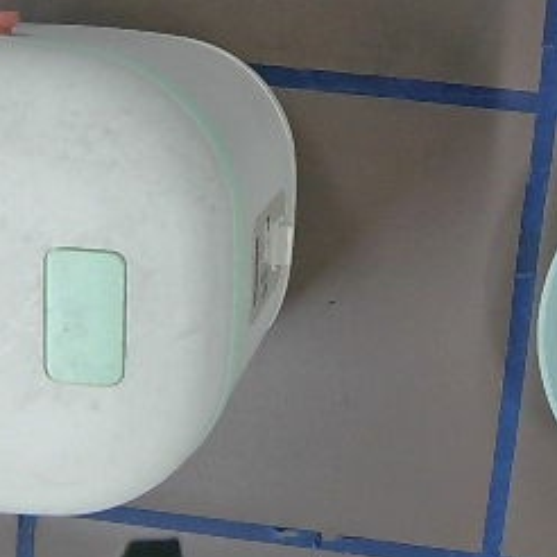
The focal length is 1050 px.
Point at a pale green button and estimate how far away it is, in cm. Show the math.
Pixel: (84, 281)
Opposite edges: (84, 250), (84, 383)
Apparent span = 383 − 250 = 133 px
True span ≈ 4.5 cm
Depth = focal length × true span ÷ apparent span = 1050 × 4.5 ÷ 133 = 35.5 cm
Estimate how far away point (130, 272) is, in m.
0.336
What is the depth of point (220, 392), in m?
0.364
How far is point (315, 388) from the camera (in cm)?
52.9
